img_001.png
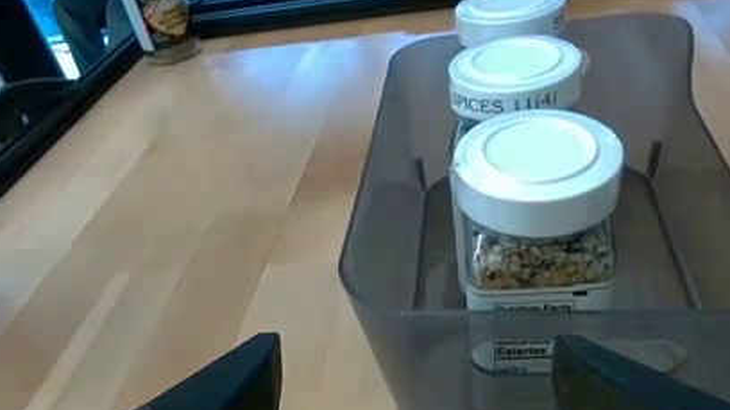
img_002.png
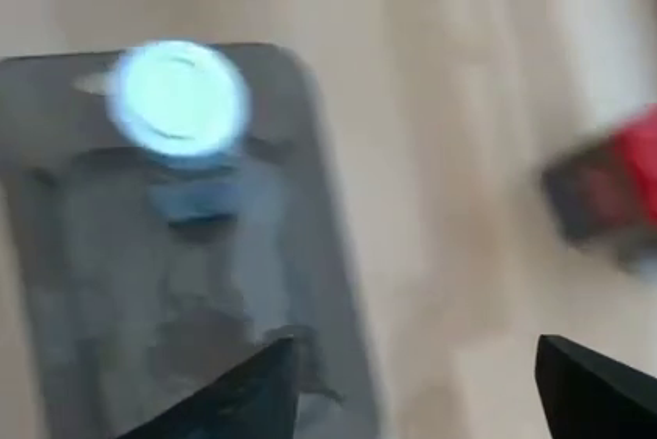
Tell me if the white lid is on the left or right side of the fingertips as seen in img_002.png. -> Left
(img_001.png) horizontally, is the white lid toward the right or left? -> Right
